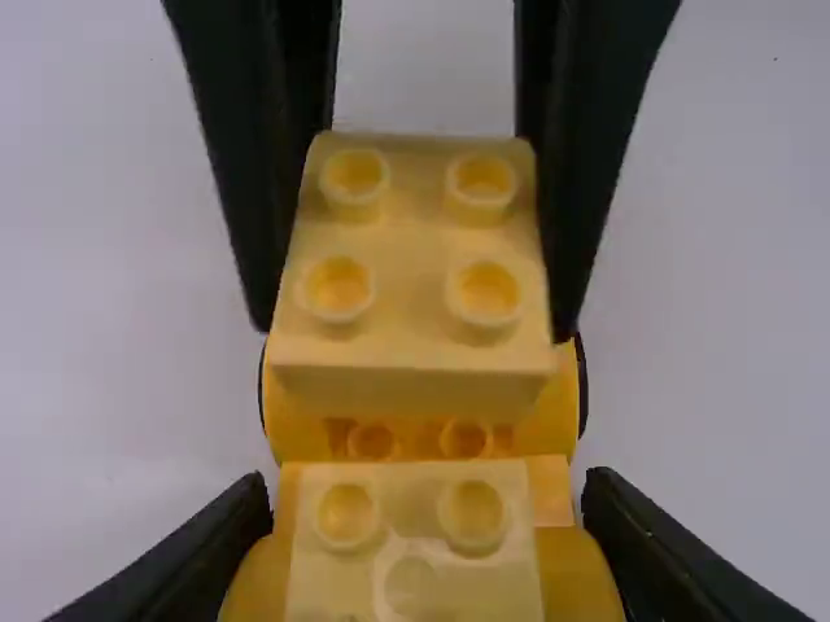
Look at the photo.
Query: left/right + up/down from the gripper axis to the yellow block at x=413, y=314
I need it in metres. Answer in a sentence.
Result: The gripper is lined up with the yellow block at x=413, y=314 once it moves 0.002 m left and 0.046 m up.
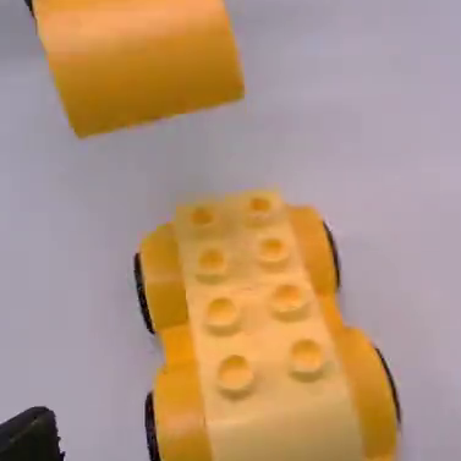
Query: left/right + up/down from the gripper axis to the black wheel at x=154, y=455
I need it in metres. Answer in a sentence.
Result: The gripper is lined up with the black wheel at x=154, y=455 once it moves 0.031 m left and 0.016 m down.
